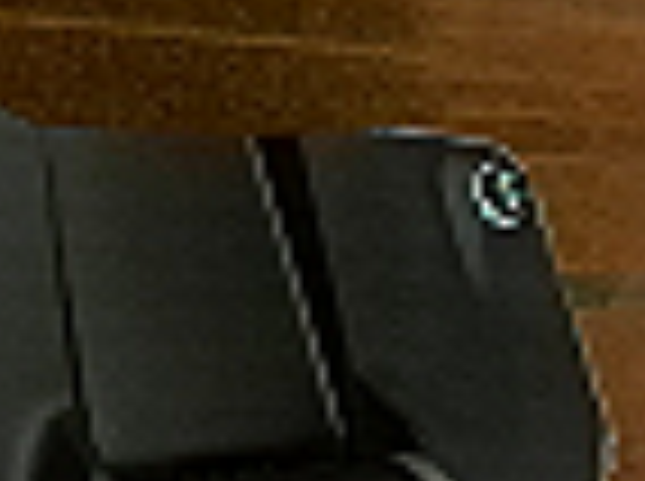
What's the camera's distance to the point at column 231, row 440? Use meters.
roughly 0.518 m

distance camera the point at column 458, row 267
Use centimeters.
roughly 63.7 cm

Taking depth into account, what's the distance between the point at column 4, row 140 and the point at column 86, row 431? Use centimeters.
roughly 17.9 cm

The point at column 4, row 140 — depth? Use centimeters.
roughly 47.8 cm

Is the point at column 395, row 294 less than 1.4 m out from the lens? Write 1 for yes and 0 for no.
1

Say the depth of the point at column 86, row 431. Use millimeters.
roughly 458 mm

